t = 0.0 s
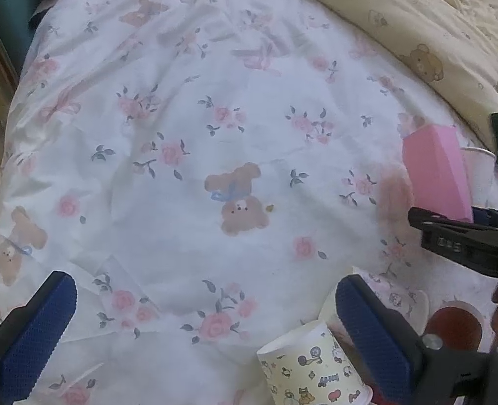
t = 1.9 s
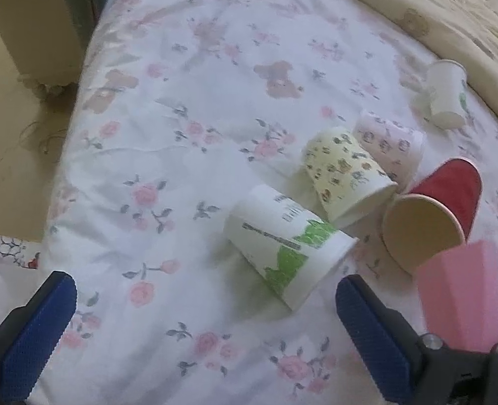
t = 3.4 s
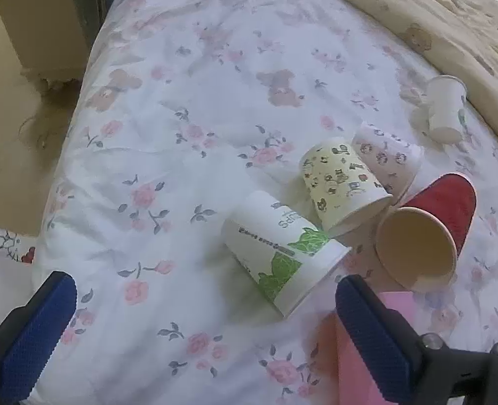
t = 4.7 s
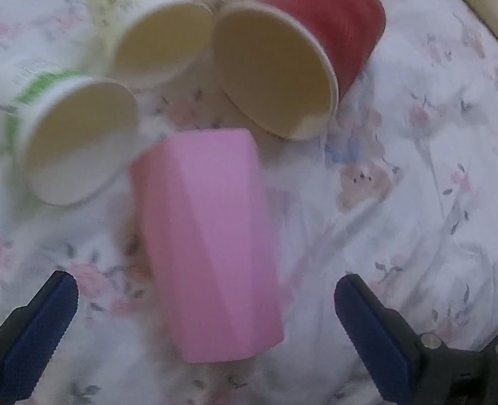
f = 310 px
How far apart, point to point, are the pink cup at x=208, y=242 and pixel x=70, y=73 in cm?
10.2cm or so.
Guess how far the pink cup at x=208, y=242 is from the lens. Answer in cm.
About 11.6cm.
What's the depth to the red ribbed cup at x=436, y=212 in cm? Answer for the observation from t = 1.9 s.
It's roughly 21.5cm from the lens.
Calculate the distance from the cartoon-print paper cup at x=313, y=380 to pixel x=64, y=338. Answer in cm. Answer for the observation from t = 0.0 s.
About 18.0cm apart.
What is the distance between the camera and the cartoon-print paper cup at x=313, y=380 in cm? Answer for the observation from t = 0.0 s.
It's 16.7cm away.
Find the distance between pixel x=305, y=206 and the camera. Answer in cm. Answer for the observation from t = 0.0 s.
It's about 28.0cm away.
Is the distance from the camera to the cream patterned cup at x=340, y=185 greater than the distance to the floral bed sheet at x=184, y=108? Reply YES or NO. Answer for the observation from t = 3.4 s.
NO
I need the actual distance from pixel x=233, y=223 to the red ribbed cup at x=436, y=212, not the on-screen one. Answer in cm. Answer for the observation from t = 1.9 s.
Around 16.5cm.
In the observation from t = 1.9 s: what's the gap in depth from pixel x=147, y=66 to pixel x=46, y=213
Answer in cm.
It's 39.4cm deeper.
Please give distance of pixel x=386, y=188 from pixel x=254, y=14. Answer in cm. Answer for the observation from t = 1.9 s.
~34.3cm
